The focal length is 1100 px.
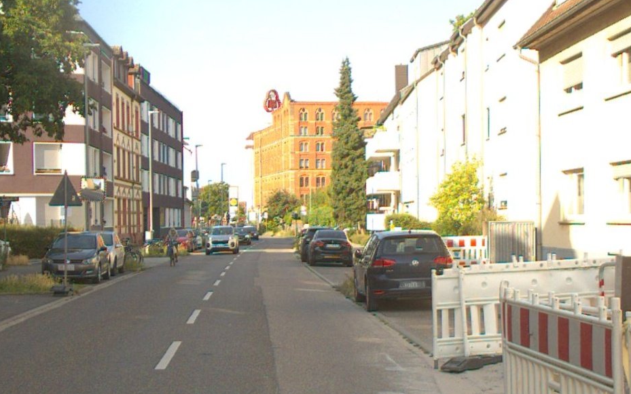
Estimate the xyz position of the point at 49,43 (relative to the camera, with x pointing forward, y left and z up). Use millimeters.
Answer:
(44116, 10749, 5927)

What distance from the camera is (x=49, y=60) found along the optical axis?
44141 mm

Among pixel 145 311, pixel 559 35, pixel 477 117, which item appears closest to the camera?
pixel 145 311

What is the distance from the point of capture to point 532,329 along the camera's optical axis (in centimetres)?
750

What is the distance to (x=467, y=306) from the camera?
12.4 m

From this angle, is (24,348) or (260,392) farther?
(24,348)

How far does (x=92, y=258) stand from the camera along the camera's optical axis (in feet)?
104

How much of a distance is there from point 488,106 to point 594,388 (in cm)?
3995

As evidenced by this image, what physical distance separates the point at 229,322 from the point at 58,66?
102ft

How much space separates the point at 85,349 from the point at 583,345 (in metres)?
9.06

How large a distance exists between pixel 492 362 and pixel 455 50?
44301 mm

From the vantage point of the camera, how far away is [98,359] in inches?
519

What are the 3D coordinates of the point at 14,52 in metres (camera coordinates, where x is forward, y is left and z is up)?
(44.36, 12.23, 5.59)

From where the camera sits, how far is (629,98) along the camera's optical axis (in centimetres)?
2408

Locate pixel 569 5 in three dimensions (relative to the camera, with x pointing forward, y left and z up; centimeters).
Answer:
(2730, -623, 450)

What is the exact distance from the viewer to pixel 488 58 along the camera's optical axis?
4539cm

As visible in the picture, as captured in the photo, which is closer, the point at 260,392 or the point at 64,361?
the point at 260,392

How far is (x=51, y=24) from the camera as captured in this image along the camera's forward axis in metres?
45.6

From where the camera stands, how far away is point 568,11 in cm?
2633

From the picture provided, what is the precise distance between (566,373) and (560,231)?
22902mm

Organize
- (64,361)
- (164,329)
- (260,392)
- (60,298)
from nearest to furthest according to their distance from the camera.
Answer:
(260,392), (64,361), (164,329), (60,298)

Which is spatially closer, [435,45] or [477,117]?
[477,117]

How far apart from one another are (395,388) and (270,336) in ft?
17.5
